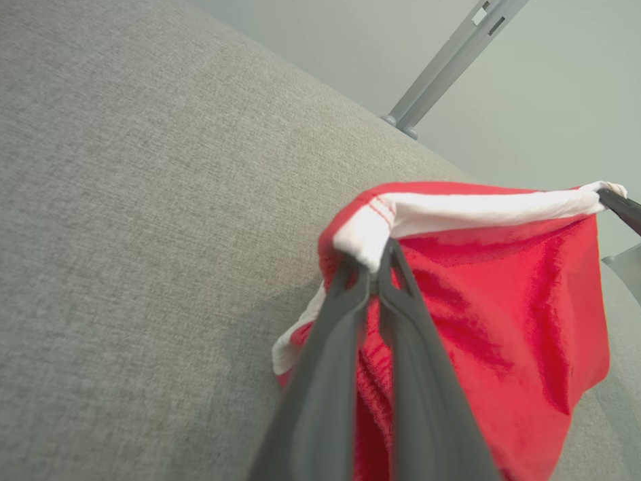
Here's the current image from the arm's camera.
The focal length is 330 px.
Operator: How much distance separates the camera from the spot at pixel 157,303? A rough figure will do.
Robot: 13 cm
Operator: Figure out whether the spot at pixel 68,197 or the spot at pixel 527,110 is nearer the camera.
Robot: the spot at pixel 68,197
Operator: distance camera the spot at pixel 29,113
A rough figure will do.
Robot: 14 cm
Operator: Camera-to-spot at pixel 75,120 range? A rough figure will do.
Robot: 15 cm
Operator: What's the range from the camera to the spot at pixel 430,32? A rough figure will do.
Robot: 50 cm
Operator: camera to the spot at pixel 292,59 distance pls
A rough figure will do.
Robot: 54 cm
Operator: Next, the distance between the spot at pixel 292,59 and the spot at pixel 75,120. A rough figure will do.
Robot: 46 cm
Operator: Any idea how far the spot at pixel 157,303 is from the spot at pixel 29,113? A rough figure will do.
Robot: 10 cm
